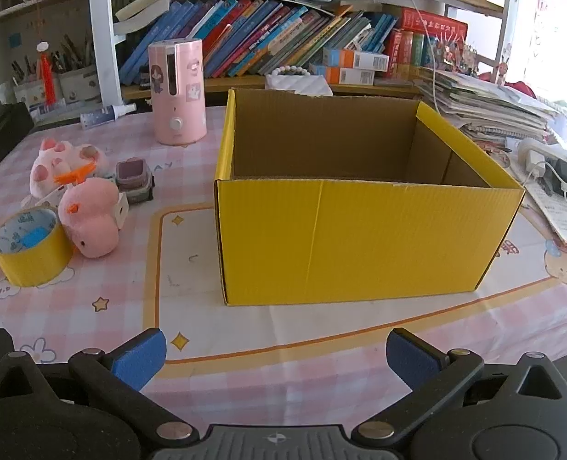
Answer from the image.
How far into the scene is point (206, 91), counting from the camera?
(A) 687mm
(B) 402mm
(A) 687mm
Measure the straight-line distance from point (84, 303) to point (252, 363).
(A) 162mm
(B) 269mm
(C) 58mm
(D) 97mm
(A) 162mm
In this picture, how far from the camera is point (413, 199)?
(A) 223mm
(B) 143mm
(A) 223mm
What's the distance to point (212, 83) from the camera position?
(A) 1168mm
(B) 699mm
(B) 699mm
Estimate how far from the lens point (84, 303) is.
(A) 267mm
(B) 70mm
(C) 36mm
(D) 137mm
(A) 267mm
